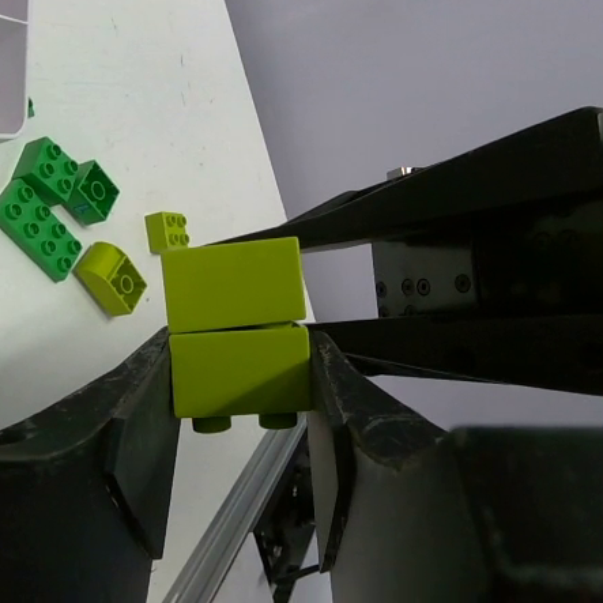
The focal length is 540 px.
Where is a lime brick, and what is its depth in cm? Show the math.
Location: (242, 283)
Edge pixels: (164, 293), (301, 278)
Size in the image = √((301 - 164)² + (293 - 278)²) = 138 px
True size ≈ 3.2 cm
Distance from the camera = focal length × true size / size in the image = 540 × 3.2 / 138 = 12.5 cm
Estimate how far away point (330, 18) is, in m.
0.706
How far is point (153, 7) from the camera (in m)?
0.526
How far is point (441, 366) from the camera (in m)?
0.153
